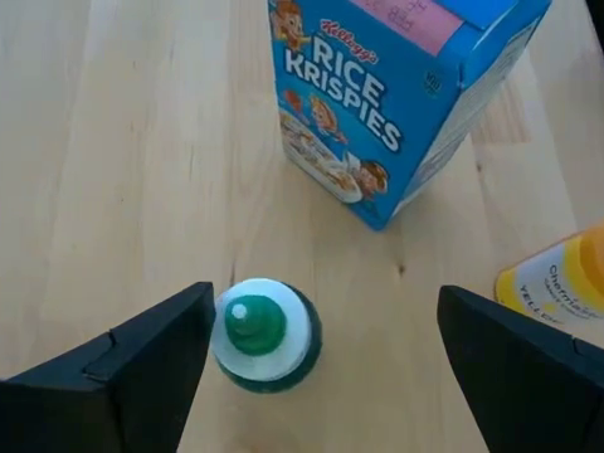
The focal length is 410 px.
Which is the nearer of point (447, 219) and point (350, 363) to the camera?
point (350, 363)

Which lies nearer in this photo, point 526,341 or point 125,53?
point 526,341

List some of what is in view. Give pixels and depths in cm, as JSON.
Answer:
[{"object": "small green-capped bottle", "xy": [262, 334], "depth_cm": 9.9}, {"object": "yellow-orange bottle", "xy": [598, 272], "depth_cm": 14.0}]

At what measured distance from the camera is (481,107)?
144 millimetres

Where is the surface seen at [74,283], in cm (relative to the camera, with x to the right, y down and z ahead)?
(-11.8, 3.0, 20.6)

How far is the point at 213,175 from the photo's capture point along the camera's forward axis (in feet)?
0.75

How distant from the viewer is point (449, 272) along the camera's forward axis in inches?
8.36

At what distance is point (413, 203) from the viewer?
0.736 feet

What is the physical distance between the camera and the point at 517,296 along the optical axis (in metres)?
0.19

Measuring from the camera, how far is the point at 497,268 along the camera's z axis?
0.701ft

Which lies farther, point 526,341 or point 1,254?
point 1,254

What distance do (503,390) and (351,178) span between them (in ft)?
0.41

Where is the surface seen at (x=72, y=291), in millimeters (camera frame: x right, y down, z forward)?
(-119, 33, 205)

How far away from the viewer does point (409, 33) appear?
107mm

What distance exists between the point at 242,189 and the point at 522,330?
0.17 metres

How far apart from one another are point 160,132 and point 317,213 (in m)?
0.10

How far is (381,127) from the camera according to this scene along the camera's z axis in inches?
5.66

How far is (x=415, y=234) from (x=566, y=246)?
0.07 meters
